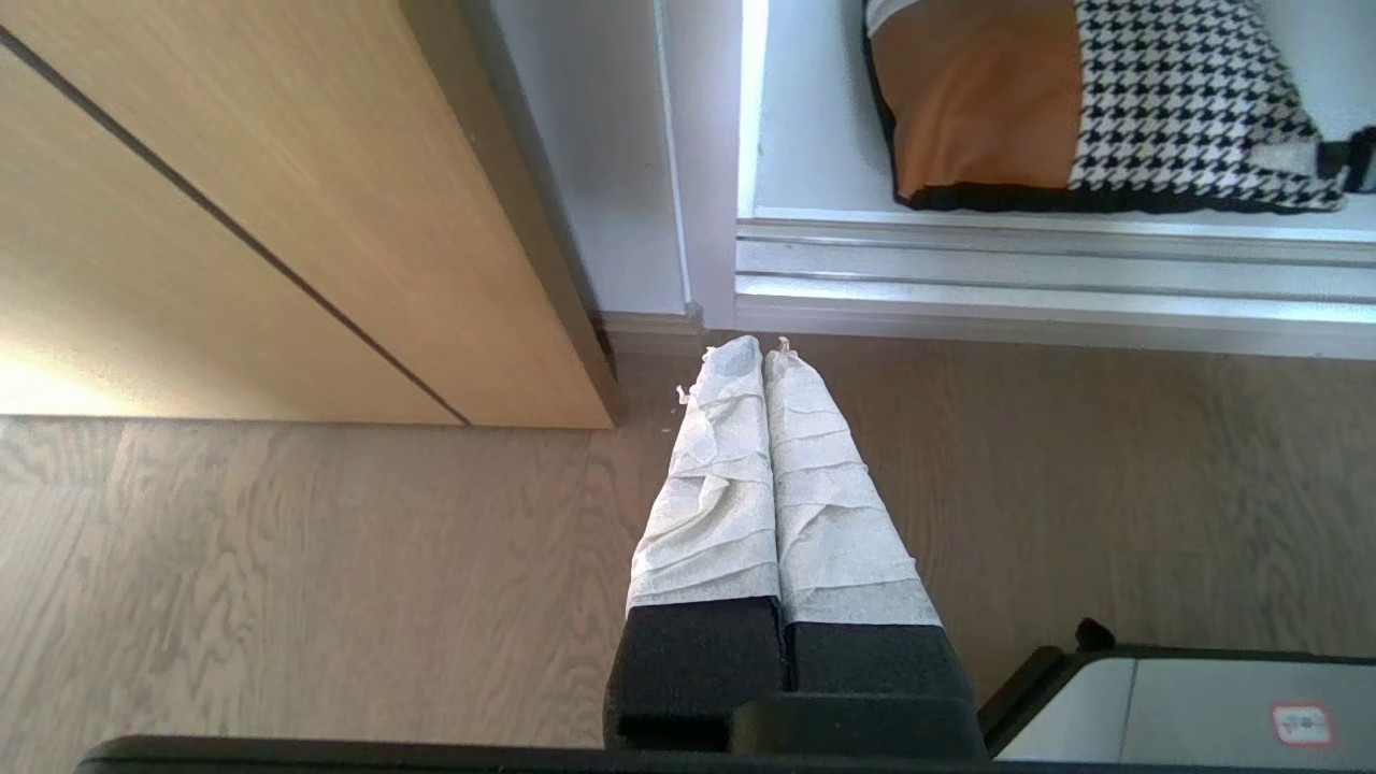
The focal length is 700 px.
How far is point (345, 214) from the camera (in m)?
0.365
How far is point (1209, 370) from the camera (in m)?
0.771
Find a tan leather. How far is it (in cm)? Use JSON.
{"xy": [976, 57], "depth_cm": 65.3}
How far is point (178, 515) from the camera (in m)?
0.731
